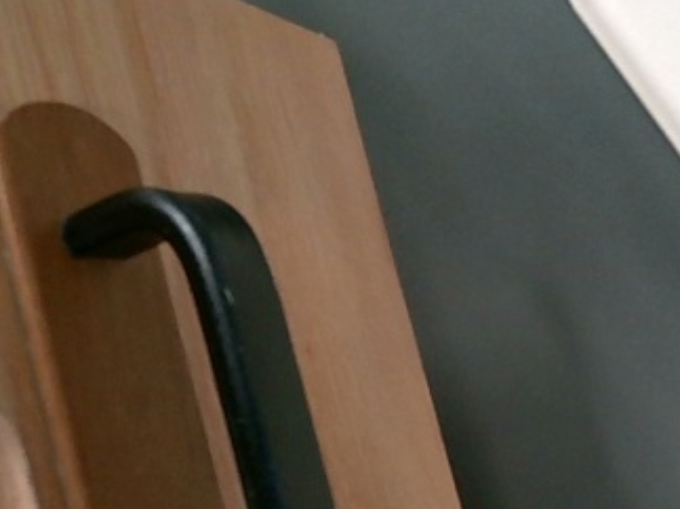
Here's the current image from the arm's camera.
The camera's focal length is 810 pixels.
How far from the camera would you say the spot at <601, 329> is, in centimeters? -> Looks like 34.8 centimeters.
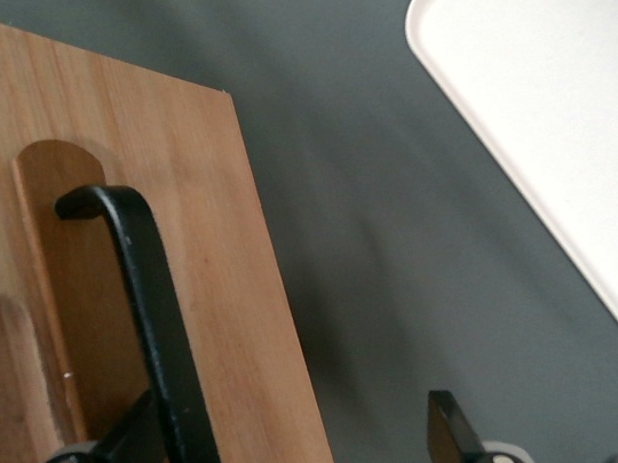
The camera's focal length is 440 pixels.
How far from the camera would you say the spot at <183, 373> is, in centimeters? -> Looks like 12.3 centimeters.
